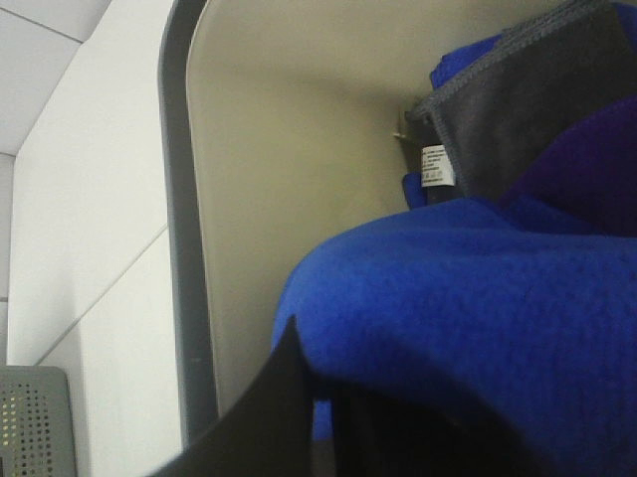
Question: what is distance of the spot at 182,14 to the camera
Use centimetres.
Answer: 21.3 cm

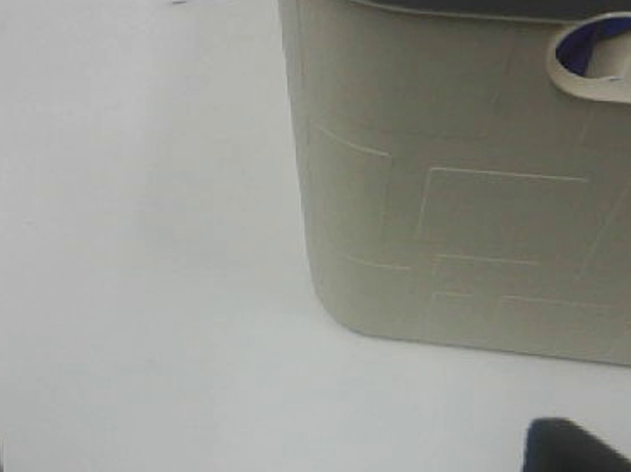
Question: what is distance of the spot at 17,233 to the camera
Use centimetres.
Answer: 41.2 cm

